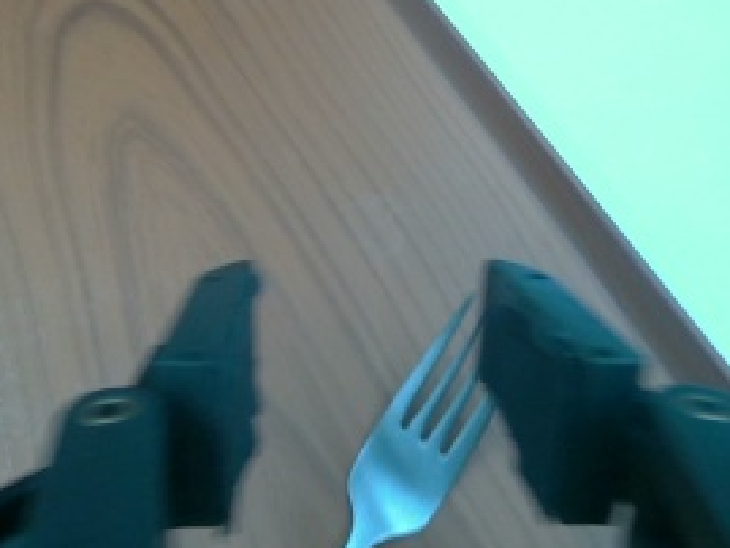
1. How far away does the tines seen at 424,378 sit from the point where this was shot? Report lengths in inches. Digits only.
6.5
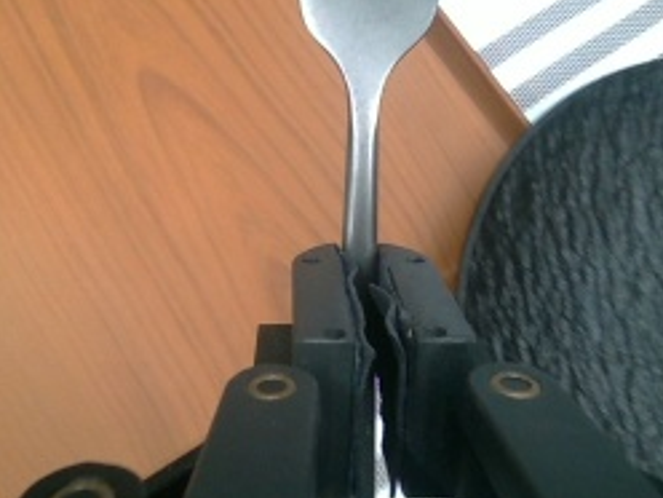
2. How far away does pixel 199,384 sit from the point where this was shot? Report lengths in inches. Digits only.
8.7
